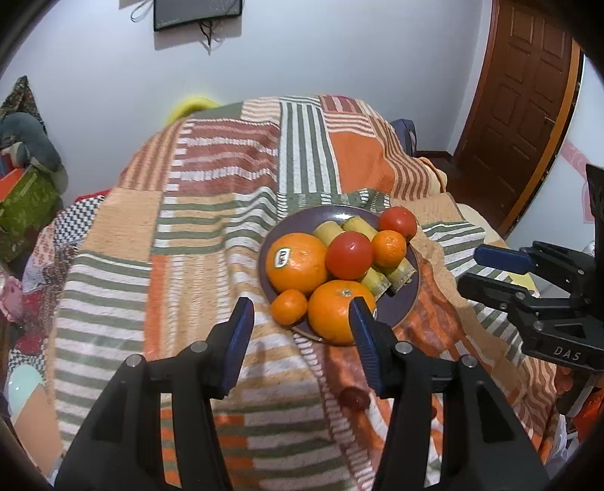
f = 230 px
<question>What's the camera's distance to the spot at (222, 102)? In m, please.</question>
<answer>0.971</answer>
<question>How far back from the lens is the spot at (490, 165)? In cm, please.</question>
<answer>141.9</answer>
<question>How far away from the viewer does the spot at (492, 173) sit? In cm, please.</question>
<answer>141.2</answer>
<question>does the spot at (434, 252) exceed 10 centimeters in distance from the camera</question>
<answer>Yes</answer>
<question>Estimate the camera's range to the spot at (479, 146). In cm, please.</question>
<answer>145.3</answer>
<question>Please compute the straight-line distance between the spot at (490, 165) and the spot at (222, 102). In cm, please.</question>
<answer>206.1</answer>
